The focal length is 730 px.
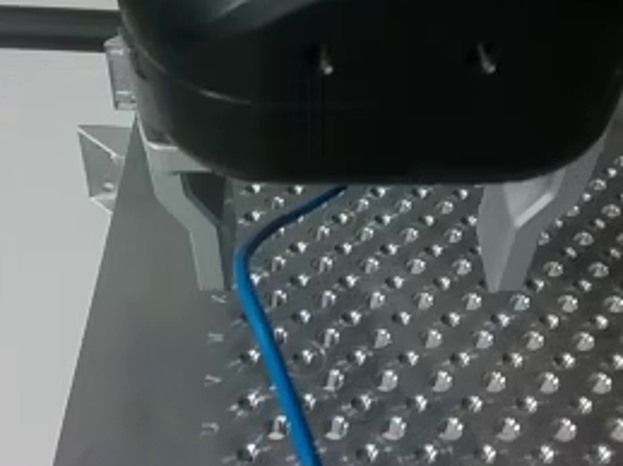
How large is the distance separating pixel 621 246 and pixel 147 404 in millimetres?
219

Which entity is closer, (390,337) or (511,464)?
(511,464)

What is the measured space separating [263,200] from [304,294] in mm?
60

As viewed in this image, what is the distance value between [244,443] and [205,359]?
0.04 meters

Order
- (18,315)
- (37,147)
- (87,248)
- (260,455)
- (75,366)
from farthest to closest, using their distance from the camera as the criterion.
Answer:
(37,147) → (87,248) → (18,315) → (75,366) → (260,455)

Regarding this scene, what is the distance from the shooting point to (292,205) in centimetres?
33.6

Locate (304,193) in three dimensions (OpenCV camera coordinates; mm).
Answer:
(-3, -19, 343)

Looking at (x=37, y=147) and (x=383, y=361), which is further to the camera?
(x=37, y=147)

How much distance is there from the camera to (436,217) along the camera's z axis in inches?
13.33

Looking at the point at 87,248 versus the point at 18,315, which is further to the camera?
the point at 87,248

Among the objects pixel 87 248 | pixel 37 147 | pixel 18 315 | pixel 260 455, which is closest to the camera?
pixel 260 455

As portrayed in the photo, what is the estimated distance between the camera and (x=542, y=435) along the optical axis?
10.07 inches

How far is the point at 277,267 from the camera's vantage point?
310 mm

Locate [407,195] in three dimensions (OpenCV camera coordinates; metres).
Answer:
(0.046, -0.018, 0.349)

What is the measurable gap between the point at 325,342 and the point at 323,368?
15mm

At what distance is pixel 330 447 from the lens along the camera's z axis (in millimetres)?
246

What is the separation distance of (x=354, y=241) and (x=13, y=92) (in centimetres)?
23.3

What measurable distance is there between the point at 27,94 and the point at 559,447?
339 mm

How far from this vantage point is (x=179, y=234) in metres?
0.32

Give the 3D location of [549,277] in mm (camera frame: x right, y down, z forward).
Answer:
(102, 19, 314)

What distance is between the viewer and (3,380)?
26.3 centimetres

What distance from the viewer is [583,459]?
0.819 ft

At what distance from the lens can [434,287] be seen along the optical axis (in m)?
0.30
